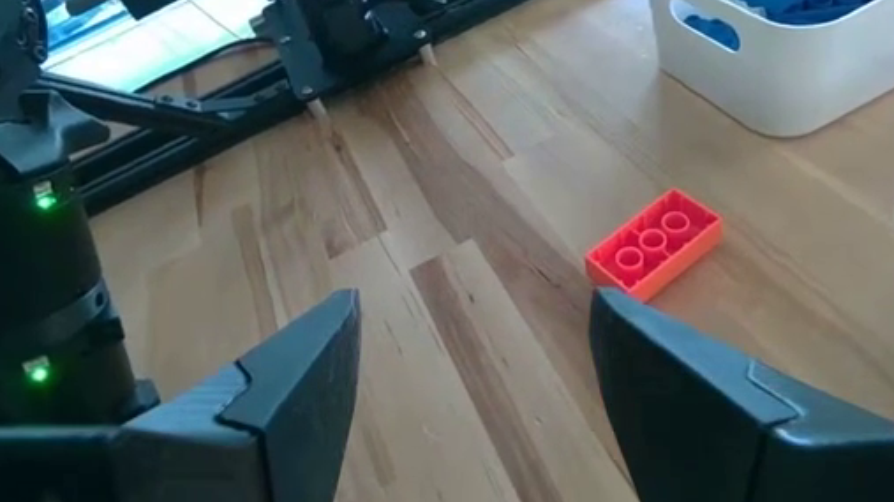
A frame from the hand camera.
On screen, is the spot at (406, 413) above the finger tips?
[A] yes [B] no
B
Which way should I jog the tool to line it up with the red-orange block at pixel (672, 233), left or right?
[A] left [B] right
B
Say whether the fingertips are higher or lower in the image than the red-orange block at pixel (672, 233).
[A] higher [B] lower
B
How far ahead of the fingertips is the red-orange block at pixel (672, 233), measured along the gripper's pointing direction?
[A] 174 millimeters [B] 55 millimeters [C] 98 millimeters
A
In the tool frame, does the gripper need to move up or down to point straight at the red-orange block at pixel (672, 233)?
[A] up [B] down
B
